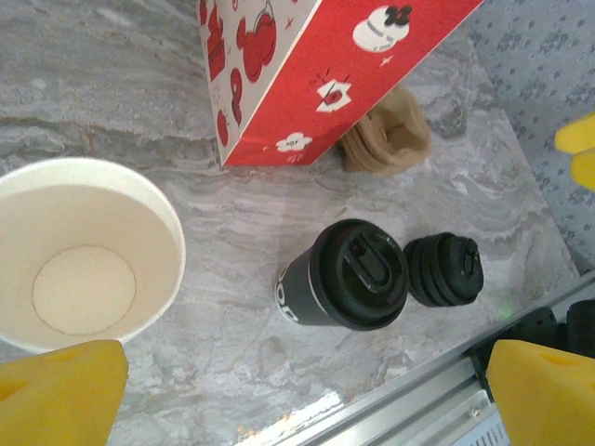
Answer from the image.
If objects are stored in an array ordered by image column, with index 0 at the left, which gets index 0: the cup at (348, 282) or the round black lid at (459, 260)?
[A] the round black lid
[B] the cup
[B] the cup
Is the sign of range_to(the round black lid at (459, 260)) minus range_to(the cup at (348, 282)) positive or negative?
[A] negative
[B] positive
[B] positive
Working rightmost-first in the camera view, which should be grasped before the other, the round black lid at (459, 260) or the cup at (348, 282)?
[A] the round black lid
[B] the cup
[A] the round black lid
